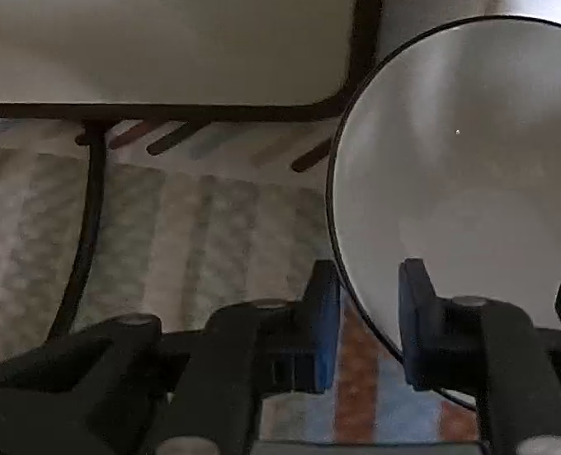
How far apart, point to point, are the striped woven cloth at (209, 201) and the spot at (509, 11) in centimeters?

~12.9 cm.

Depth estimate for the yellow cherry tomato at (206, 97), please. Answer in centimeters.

Can't see any yellow cherry tomato.

